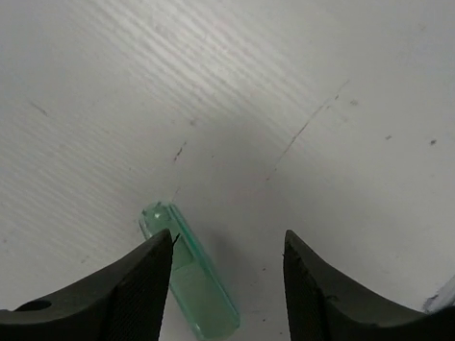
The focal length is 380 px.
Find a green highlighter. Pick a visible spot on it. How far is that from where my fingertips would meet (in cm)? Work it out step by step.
Where the fingertips would meet: at (226, 238), depth ≈ 14.9 cm
Green highlighter: at (205, 303), depth ≈ 21.1 cm
Ahead = object depth - fingertip depth = 21.1 - 14.9 = 6.2 cm
Right of the fingertips ≈ -1.5 cm
Down from the fingertips ≈ 4.4 cm
Straight-line distance = √(ahead² + right² + down²) = √(6.2² + (-1.5)² + 4.4²) = 7.7 cm
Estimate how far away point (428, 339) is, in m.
0.039
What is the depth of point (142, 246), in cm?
12.1
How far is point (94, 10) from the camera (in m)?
0.187
